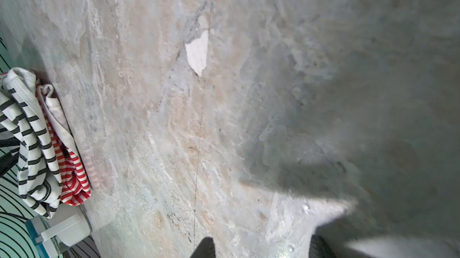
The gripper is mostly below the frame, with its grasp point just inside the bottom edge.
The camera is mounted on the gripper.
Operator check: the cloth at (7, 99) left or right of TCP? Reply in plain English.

left

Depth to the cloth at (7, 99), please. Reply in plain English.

0.267 m from the camera.

